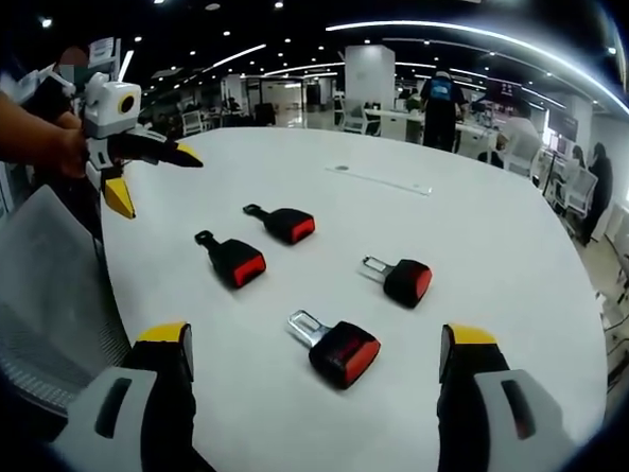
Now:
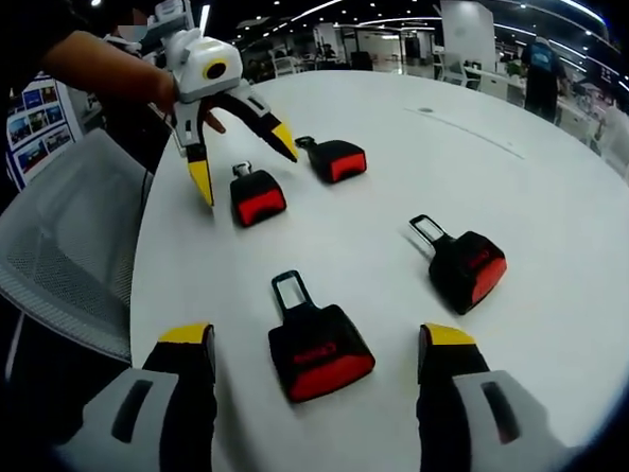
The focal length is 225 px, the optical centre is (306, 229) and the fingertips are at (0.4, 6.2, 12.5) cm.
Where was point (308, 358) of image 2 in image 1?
[345, 353]
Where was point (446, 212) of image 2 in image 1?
[381, 250]
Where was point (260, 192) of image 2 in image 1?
[248, 259]
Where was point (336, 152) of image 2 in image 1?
[291, 219]
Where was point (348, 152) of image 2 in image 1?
[301, 218]
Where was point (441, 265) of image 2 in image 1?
[391, 284]
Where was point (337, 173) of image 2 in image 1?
[296, 236]
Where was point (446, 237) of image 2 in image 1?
[388, 266]
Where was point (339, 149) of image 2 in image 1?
[292, 216]
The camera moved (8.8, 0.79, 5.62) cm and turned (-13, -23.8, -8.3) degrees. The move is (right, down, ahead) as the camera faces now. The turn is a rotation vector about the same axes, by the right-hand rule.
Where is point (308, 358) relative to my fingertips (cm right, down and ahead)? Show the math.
Match in image 1: (345, 353)
Lens distortion: significant, but it mostly cancels in the depth
With the camera's turn undone = (345, 353) rotated by (13, 23.8, 8.3) degrees = (428, 317)
Parallax in x = 428 - 308 = 120 px
Pixels from centre = 428 - 306 = 122 px
Depth = (focal length * move right - pixels from centre * move ahead) / parallax = (225 * 8.8 - 122 * 5.62) / 120 = (1980 - 685.64) / 120 = 1294.36 / 120 = 10.8 cm
Right of the camera ≈ 0.1 cm
Down from the camera ≈ 7.1 cm
From the fingertips = (right, down, depth) - fingertips = (0.1, 7.1, 10.8) - (0.4, 6.2, 12.5) = (-0.3, 0.9, -1.7) cm
If I closed now, would that point be between the fingertips? yes
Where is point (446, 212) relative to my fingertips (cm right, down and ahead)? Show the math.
Match in image 1: (381, 250)
Lens distortion: too large to triangulate
Depth by eye ≈ 20.0 cm
Right of the camera ≈ 14.4 cm
Down from the camera ≈ -1.7 cm
From the fingertips = (right, down, depth) - fingertips = (14.4, -1.7, 20.0) - (0.4, 6.2, 12.5) = (14.0, -7.9, 7.5) cm
If I closed now, would that point be between the fingertips? no
